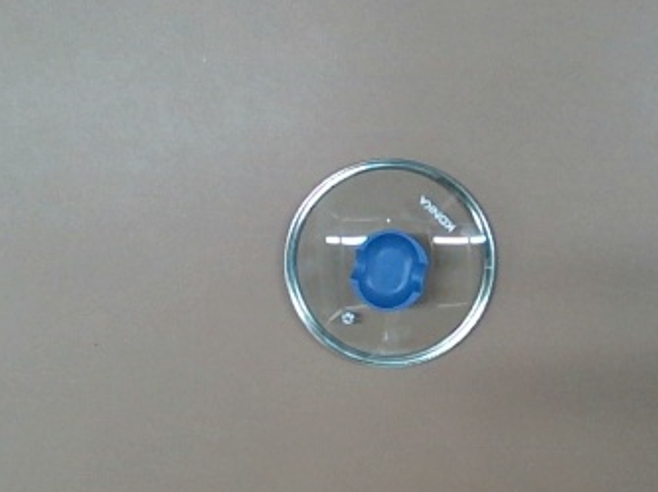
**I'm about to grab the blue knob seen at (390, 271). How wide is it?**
~5 cm.

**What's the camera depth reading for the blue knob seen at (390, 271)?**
~58 cm.

